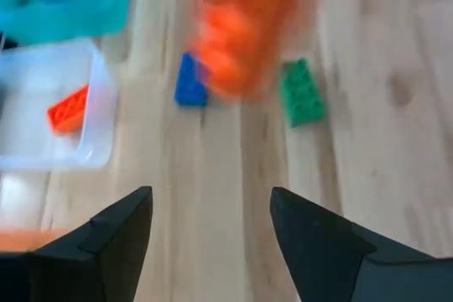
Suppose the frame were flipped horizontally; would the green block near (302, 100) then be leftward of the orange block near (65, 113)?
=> Yes
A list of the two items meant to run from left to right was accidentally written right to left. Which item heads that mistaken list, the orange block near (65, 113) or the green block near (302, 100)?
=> The green block
